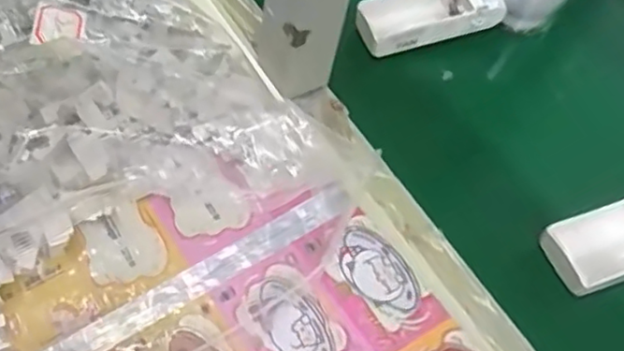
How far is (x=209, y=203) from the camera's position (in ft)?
1.43

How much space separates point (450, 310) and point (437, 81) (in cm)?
26.7

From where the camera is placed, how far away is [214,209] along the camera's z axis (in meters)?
0.43

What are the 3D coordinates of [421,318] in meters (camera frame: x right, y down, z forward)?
(0.062, 0.088, 0.416)

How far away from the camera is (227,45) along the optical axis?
17.90 inches

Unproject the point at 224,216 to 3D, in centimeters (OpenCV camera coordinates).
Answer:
(-6.1, 2.8, 43.1)

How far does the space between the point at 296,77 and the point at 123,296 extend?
7.84 inches

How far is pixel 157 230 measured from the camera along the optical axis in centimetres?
42.1

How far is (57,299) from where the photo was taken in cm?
38.5

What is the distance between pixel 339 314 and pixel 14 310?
20.6cm

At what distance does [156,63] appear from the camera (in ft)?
1.46

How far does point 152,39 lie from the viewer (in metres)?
0.45

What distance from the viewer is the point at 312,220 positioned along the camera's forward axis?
43.8 centimetres

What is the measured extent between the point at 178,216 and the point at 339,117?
0.484 ft

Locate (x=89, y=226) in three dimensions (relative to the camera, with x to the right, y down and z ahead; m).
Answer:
(-0.151, 0.035, 0.410)

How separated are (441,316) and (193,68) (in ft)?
0.75

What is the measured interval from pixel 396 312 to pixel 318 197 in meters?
0.09

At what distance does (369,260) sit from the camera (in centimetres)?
43.0
